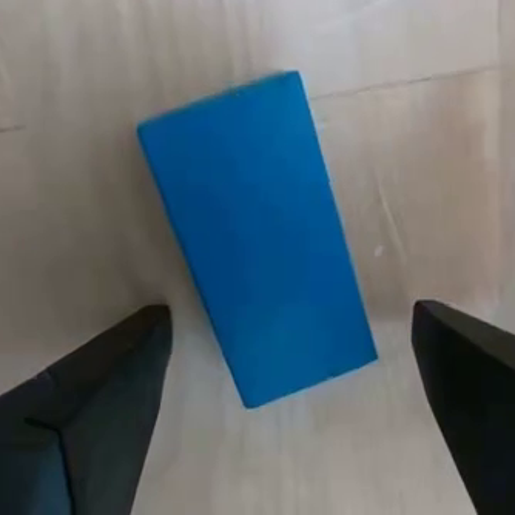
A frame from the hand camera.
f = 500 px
Is 2 cm more than the distance from the fingertips to the long blue rectangular block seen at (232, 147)? Write 1 for yes and 0 for no. 0
